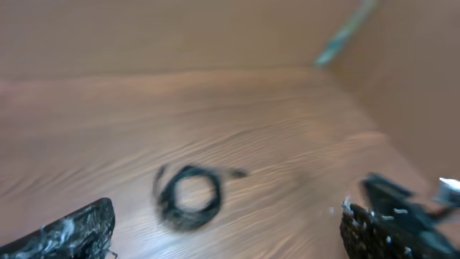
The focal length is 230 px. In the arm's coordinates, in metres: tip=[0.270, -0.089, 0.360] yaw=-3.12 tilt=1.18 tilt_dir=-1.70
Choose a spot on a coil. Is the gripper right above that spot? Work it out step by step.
Coil: at (188, 197)
Spot straight below the gripper: below the picture
Error right in the picture: about 0.046 m
Error up in the picture: about 0.168 m
Picture right, in the arm's axes = (cos(yaw), sin(yaw)) = (cos(-3.12), sin(-3.12)) = (-1.000, -0.022)
Picture up, in the arm's axes = (-sin(yaw), cos(yaw)) = (0.022, -1.000)
Move = error right * picture right + error up * picture up = 0.046 * (-1.000, -0.022) + 0.168 * (0.022, -1.000) = (-0.042, -0.169) m
Goal = tip + move = (0.270, -0.089) + (-0.042, -0.169) = (0.228, -0.258) m
Length of the move = sqrt((-0.042)^2 + (-0.169)^2) = 0.174 m
Lined up (within 0.02 m)? 0.174 >= 0.02, so no
